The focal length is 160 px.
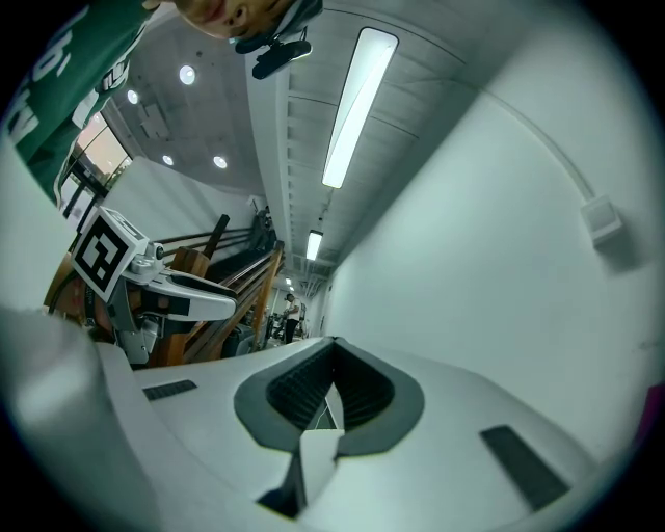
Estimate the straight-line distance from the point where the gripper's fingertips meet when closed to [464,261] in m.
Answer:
0.646

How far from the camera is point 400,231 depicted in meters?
1.087

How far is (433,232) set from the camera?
2.352 feet

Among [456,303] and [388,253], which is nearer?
[456,303]

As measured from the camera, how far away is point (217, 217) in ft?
9.123

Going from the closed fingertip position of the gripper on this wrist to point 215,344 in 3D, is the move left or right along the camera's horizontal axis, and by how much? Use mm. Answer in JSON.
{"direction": "left", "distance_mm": 1255}

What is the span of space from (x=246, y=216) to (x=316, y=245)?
2616mm

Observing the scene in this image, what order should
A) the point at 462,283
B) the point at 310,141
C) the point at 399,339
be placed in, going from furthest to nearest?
the point at 310,141 > the point at 399,339 > the point at 462,283

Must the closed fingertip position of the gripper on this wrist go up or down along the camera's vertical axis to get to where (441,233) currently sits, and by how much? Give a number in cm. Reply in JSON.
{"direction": "up", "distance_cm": 19.8}

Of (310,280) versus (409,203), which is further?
(310,280)

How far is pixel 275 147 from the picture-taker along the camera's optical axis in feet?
3.745

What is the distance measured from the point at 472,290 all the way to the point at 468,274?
0.206 feet

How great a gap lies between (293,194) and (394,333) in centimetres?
202.7

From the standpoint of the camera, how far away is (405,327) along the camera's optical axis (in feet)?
2.484

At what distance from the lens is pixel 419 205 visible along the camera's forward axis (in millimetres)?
893

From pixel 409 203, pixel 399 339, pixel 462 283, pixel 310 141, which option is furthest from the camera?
pixel 310 141

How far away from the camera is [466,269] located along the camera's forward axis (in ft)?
1.581

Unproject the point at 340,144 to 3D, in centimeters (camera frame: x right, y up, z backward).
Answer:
(5.1, 82.6, -93.7)

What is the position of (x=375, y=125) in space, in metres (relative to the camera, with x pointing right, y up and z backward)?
(0.348, 1.127, -1.004)

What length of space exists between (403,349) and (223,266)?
12.803ft

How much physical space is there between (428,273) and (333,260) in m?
2.958

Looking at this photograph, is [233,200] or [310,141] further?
[233,200]

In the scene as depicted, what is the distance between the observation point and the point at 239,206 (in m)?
3.388

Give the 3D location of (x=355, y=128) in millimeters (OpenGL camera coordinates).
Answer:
(145, 856, -803)

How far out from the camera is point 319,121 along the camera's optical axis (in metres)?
1.056

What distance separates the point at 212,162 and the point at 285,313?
11.067ft

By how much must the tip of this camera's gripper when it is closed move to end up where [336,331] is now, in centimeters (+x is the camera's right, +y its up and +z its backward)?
(5.3, -94.7, -204.9)
